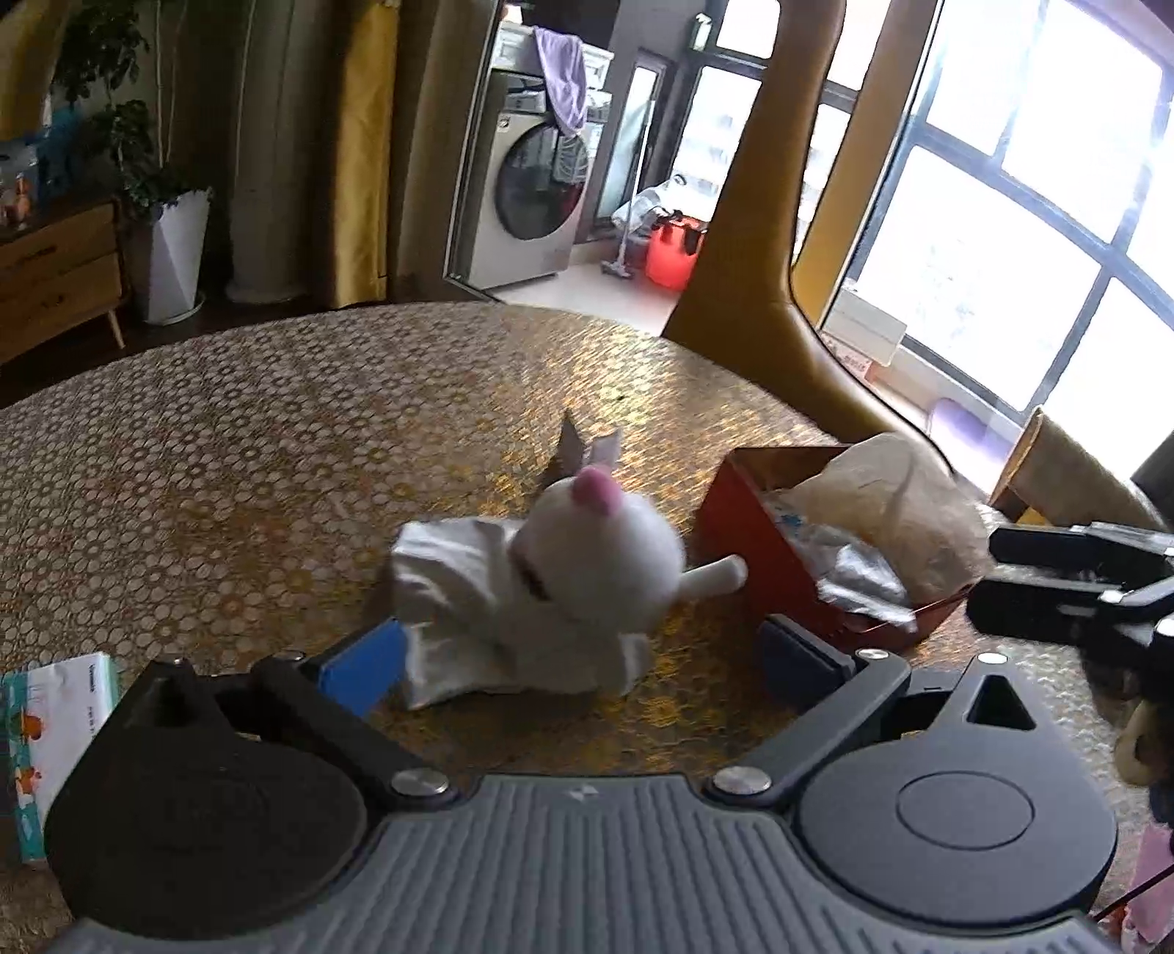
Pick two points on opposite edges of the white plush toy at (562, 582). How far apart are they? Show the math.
Real size: about 19.9 cm
Opposite edges: (394, 594), (746, 569)
Size in the image = sqrt((746 - 394)^2 + (594 - 569)^2) = 353 px
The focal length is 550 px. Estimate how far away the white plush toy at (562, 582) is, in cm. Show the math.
Distance from the camera = focal length * real size / size in the image = 550 * 19.9 / 353 = 31.0 cm
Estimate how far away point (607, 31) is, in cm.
151.7
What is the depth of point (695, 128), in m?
2.219
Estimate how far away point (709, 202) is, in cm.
235.1
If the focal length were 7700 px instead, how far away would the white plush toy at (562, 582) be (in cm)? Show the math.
Distance from the camera = focal length * real size / size in the image = 7700 * 19.9 / 353 = 434.1 cm
